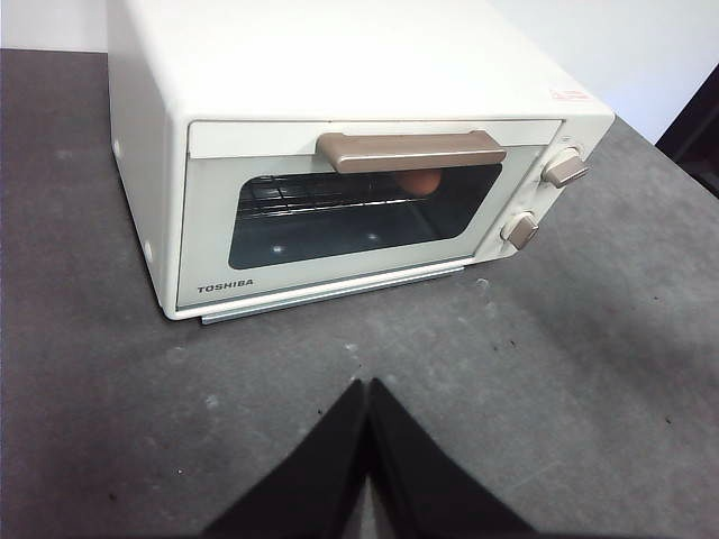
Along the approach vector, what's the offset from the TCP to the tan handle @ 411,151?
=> 21.7 centimetres
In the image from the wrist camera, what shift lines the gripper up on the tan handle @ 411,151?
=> right: 2.6 centimetres; up: 3.0 centimetres
